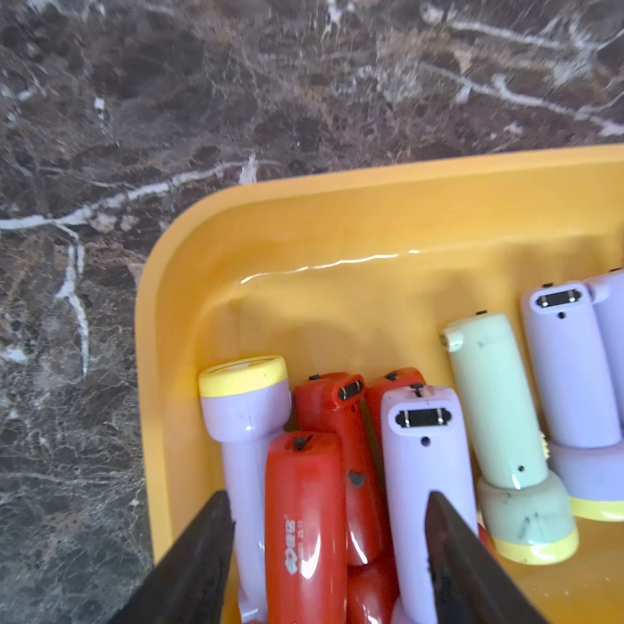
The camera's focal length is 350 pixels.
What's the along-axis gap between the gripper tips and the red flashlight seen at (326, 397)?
approx. 3.0 in
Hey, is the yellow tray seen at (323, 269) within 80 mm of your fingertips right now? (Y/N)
N
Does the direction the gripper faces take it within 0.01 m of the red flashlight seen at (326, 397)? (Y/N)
N
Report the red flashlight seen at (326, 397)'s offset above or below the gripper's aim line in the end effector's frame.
down by 1.1 in
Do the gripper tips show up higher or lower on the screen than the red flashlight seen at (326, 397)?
lower
